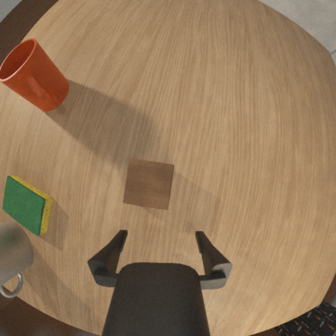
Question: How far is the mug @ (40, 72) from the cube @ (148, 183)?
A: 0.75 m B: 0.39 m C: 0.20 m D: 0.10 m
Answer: C

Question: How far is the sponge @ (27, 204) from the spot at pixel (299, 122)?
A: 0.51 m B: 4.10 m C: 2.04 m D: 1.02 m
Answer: A

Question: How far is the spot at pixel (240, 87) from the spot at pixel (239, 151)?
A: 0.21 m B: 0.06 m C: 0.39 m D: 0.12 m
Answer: D

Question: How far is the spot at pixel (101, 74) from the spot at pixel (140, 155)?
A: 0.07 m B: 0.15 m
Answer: B

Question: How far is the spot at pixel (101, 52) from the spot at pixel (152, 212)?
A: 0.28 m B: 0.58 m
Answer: A

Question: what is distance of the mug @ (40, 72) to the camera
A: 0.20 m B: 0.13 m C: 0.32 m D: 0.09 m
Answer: B

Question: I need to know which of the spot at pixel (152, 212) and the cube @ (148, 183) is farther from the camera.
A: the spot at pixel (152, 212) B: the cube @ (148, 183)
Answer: A

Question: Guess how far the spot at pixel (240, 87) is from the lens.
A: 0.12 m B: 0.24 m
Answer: B

